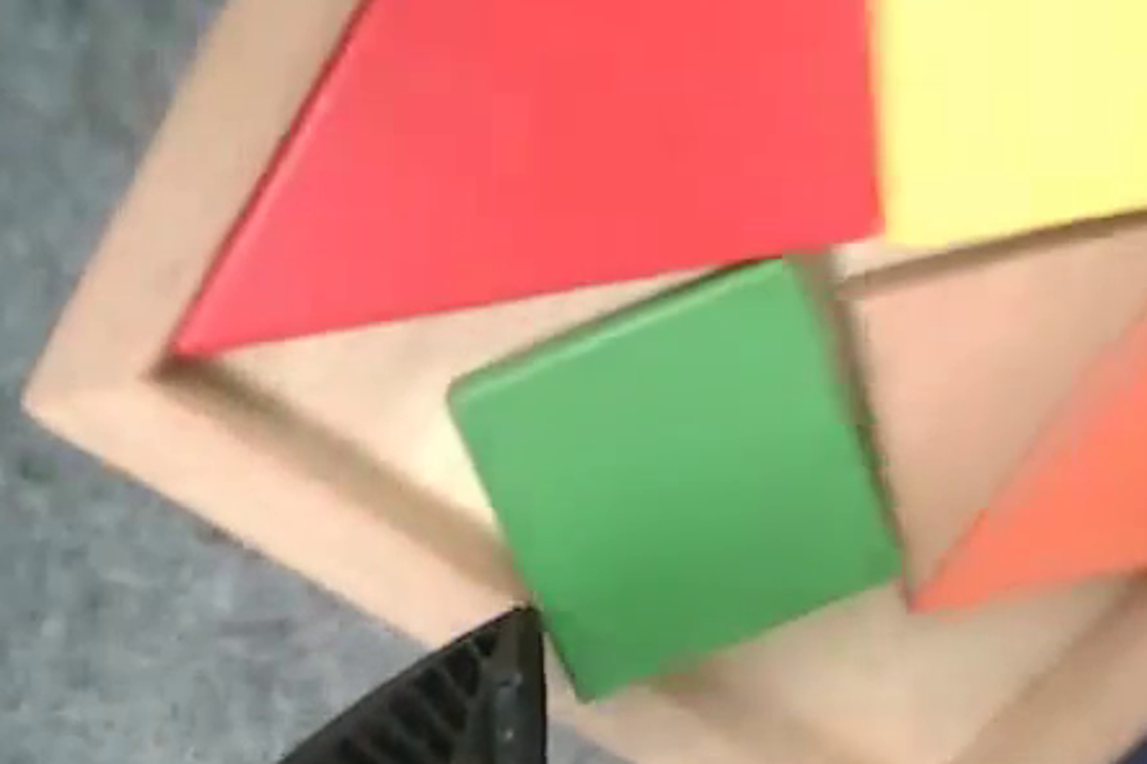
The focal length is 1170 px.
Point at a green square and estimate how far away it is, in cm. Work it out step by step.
Pixel: (679, 483)
Endpoints: (507, 544), (863, 402)
Apparent size = sqrt((863 - 507)**2 + (544 - 402)**2) = 383 px
Actual size ~ 4.0 cm
Depth = focal length * actual size / apparent size = 1170 * 4.0 / 383 = 12.2 cm
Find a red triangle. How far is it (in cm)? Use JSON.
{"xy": [563, 78], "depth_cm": 10.6}
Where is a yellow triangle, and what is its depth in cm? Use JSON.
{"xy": [1109, 27], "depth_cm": 10.7}
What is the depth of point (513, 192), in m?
0.11
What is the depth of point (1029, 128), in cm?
11.1
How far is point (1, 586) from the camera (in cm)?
13.8
